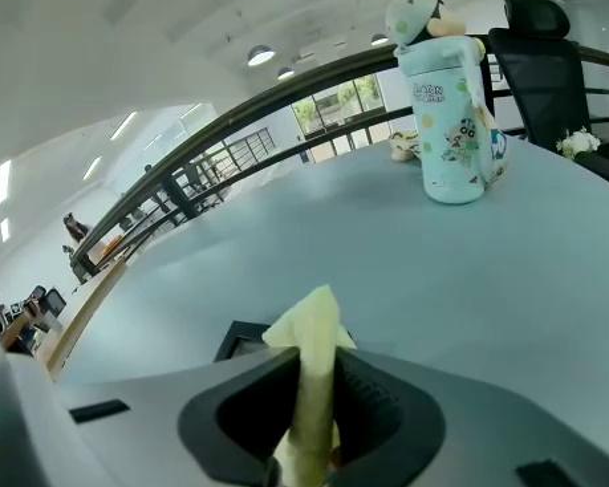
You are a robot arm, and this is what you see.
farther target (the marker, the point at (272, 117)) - Not in frame
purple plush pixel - Not in this picture
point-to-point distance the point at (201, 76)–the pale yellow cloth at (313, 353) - 556.0 centimetres
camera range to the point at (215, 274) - 28.4 centimetres
